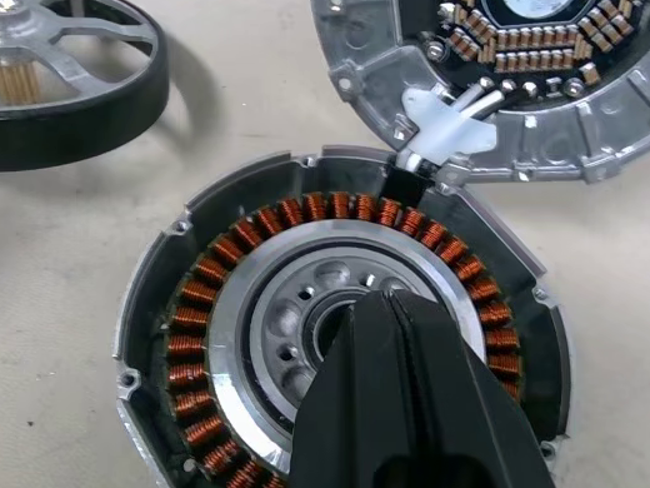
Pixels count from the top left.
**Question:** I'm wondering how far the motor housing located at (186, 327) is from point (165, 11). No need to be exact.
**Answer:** ~13 cm

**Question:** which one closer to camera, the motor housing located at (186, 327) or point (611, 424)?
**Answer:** The motor housing located at (186, 327) is nearer.

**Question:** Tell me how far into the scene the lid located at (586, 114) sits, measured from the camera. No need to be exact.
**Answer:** About 11 cm.

